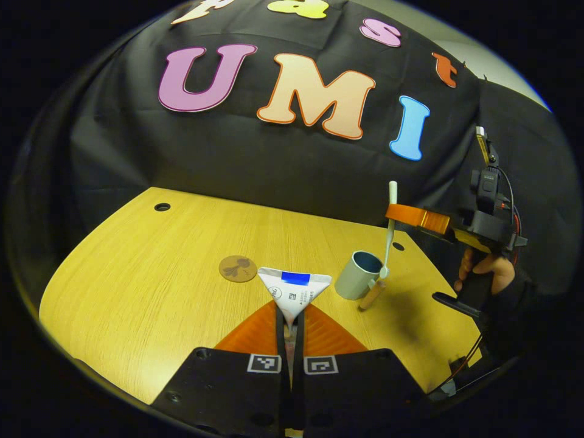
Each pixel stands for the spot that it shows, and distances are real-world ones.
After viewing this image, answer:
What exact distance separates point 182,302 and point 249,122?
549 mm

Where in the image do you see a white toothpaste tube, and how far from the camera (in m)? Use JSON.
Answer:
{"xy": [294, 290], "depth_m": 0.127}

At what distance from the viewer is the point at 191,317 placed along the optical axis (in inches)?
10.13

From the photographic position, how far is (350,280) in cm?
36.9

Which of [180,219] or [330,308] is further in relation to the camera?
[180,219]

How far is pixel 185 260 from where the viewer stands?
37.6 cm

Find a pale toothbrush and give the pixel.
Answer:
(389, 234)

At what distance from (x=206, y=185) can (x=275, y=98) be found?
39.2 cm

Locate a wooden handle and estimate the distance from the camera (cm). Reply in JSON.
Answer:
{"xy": [371, 295], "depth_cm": 32.5}

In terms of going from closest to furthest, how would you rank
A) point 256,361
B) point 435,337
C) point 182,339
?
point 256,361 < point 182,339 < point 435,337

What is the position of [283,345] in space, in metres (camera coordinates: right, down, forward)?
(-0.004, 0.072, 0.079)

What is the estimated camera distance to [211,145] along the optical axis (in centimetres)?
53.1

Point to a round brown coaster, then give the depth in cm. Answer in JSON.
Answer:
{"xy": [238, 268], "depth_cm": 40.0}

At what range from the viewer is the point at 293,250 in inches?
20.25

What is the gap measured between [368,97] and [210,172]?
60.5 cm

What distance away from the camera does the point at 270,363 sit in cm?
5.9

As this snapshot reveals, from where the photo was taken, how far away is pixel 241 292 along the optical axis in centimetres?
34.3

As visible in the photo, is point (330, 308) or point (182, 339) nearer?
point (182, 339)

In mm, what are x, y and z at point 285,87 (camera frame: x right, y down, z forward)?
(-20, -440, 448)

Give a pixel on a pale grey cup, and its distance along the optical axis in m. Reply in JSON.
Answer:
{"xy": [357, 276], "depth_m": 0.355}

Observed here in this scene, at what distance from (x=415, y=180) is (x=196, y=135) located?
2.687ft

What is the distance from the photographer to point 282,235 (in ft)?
1.86

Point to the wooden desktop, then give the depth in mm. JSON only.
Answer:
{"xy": [148, 274], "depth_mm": 301}
